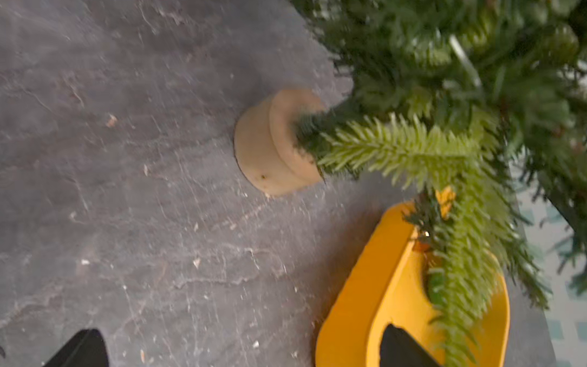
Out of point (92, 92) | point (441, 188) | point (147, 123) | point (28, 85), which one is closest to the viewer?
point (441, 188)

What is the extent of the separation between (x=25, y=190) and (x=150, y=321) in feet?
0.352

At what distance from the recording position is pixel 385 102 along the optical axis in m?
0.158

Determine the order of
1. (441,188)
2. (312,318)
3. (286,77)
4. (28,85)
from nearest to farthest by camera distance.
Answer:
(441,188) → (28,85) → (312,318) → (286,77)

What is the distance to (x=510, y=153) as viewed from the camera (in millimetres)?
171

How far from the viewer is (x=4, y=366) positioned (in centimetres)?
16.6

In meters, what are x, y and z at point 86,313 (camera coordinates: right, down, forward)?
(-0.121, 0.072, 0.198)

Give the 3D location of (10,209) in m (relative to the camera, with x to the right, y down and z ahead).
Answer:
(-0.158, 0.014, 0.181)

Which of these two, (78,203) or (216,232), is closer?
(78,203)

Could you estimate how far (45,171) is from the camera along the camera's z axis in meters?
0.197

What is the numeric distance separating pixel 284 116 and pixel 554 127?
16.2cm

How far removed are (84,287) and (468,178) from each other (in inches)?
8.06

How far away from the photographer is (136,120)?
0.245 meters

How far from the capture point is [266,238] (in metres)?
0.304

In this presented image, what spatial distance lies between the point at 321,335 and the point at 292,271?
55 mm

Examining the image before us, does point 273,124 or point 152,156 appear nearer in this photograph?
point 152,156

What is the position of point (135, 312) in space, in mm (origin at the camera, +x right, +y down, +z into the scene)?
(-100, 76, 218)

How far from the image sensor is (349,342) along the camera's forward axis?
286mm

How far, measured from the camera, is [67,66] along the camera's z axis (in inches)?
8.58

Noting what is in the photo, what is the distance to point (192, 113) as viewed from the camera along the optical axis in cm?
28.0

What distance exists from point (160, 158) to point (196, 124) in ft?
0.140

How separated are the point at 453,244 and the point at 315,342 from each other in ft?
0.663

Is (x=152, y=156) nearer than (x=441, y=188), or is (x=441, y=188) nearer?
(x=441, y=188)
